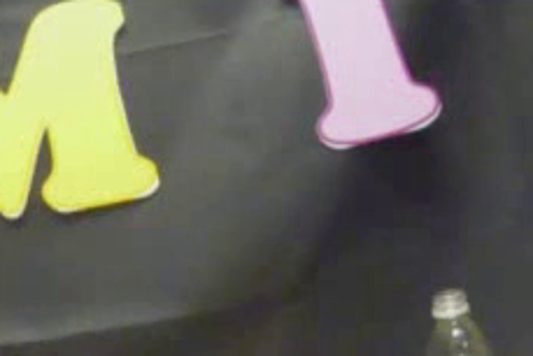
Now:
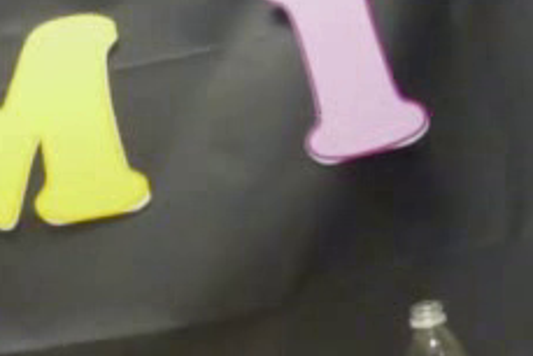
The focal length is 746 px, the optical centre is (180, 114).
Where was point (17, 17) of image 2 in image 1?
[21, 1]
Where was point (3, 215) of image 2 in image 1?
[10, 203]
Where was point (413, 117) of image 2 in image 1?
[425, 101]
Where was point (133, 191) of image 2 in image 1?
[142, 178]
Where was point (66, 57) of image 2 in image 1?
[71, 41]
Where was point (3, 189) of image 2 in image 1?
[9, 177]
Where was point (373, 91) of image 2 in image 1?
[385, 75]
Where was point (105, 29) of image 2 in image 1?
[112, 12]
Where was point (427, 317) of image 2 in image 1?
[449, 307]
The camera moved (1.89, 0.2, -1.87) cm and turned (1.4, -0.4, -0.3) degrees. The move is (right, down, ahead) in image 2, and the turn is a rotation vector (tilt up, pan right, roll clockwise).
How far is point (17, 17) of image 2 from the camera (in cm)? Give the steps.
Match in image 1: (21, 1)
Lens distortion: too large to triangulate
Estimated depth ~ 99.8 cm
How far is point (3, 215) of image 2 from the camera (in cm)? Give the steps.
Match in image 1: (10, 203)
Lens distortion: too large to triangulate
Estimated depth ~ 93.2 cm
